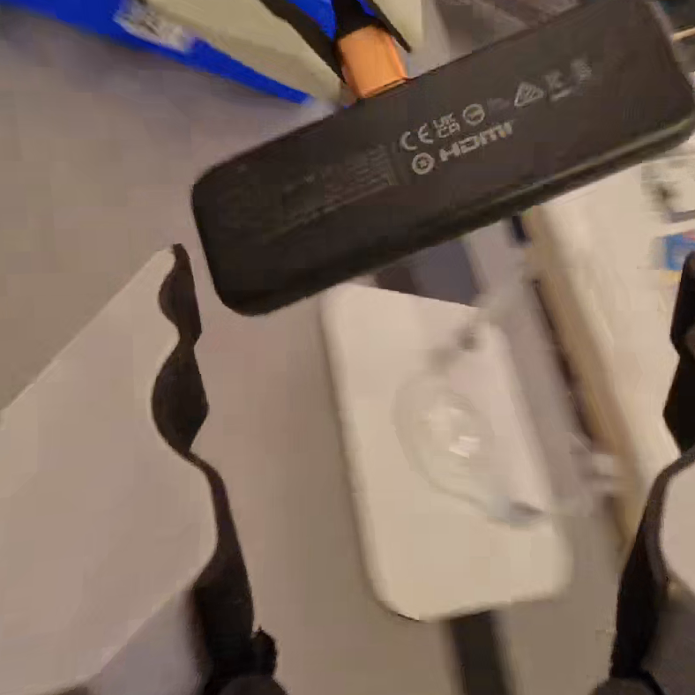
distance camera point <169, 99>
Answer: 0.498 m
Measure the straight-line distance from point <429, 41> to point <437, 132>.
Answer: 0.651 m
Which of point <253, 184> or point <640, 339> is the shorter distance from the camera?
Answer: Point <253, 184>
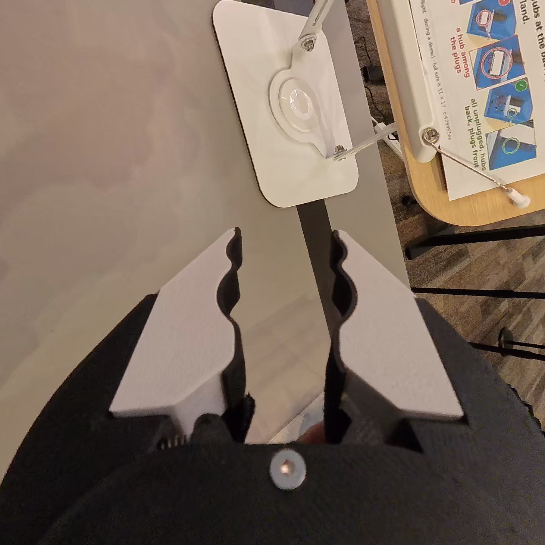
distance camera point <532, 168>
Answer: 0.209 m
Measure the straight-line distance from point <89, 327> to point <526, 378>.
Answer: 3.682 m
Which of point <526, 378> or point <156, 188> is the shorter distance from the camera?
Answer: Point <156, 188>
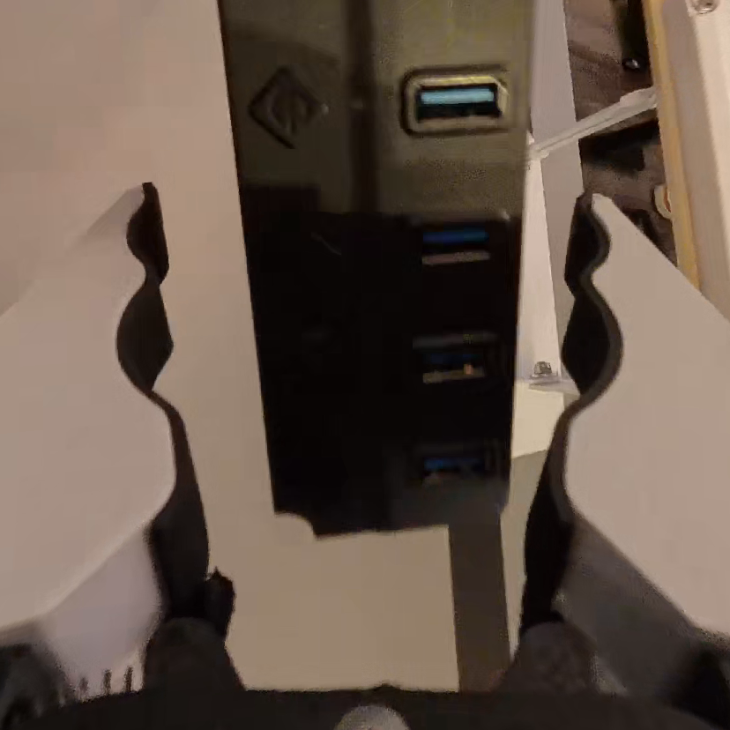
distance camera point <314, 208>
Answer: 0.105 m
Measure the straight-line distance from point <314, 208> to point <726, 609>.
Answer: 0.071 m
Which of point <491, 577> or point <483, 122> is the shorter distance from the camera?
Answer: Point <483, 122>
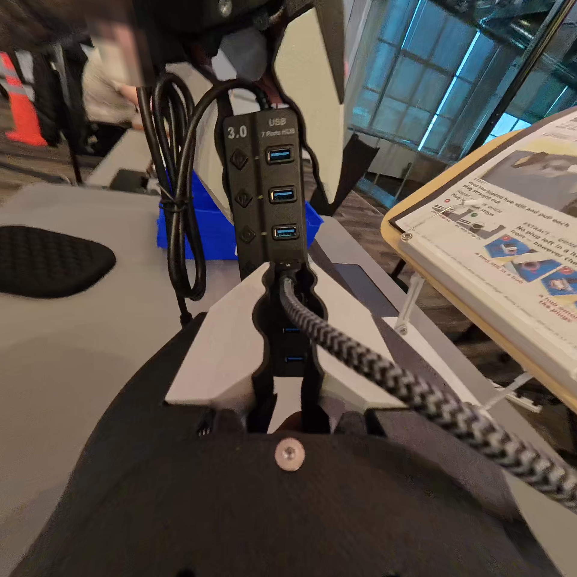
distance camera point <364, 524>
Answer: 0.041 m
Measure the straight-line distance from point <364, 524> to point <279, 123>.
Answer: 0.167 m
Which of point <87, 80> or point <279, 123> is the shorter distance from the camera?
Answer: Point <279, 123>
